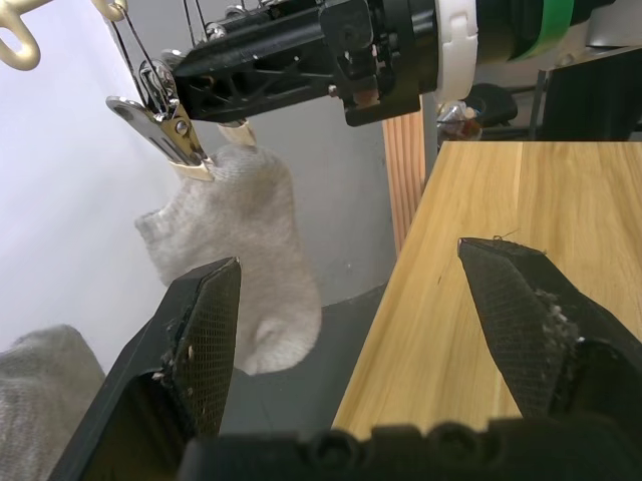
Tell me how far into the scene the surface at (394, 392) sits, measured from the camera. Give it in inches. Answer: 13.1 in
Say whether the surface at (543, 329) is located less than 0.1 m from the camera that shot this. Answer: yes
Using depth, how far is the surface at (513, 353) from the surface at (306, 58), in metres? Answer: 0.110 m
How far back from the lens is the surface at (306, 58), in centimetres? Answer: 13.6 cm
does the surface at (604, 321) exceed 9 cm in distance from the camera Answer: no
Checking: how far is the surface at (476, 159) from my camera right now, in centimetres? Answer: 60.3 cm
